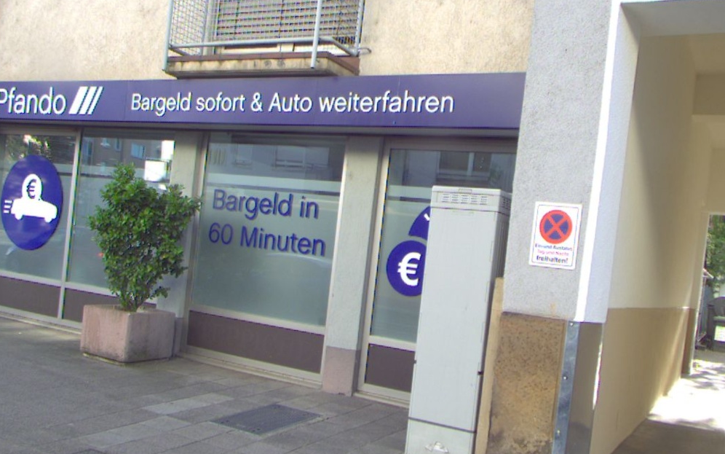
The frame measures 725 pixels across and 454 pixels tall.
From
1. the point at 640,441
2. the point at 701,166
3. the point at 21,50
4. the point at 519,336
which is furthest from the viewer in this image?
the point at 701,166

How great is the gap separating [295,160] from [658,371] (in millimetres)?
5443

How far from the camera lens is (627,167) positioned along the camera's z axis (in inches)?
195

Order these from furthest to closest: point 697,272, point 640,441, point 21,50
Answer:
point 697,272
point 21,50
point 640,441

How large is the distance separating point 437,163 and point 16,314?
5.72 m

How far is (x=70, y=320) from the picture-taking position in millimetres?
8811

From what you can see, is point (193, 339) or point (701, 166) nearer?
point (193, 339)

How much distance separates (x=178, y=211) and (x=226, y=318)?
1.23m

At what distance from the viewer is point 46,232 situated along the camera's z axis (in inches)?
361

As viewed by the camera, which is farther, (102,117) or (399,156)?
(102,117)

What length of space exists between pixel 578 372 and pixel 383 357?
2.61 meters

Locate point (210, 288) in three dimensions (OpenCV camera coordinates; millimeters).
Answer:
(-1721, 670, 8096)

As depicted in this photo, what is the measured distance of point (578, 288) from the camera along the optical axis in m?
4.53

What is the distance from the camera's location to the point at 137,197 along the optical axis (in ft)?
23.5

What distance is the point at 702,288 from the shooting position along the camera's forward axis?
13.7 meters

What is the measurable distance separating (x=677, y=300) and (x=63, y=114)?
27.3 ft

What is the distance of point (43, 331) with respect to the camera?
8.65m

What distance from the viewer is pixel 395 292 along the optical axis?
6864mm

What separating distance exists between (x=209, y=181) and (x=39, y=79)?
3.01 meters

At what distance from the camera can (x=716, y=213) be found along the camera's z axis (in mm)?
13782

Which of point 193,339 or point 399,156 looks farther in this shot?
point 193,339

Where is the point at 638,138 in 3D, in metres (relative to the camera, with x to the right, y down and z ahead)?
(2.12, -0.64, 5.57)

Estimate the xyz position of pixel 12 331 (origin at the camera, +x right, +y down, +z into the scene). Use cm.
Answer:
(-415, 120, 845)
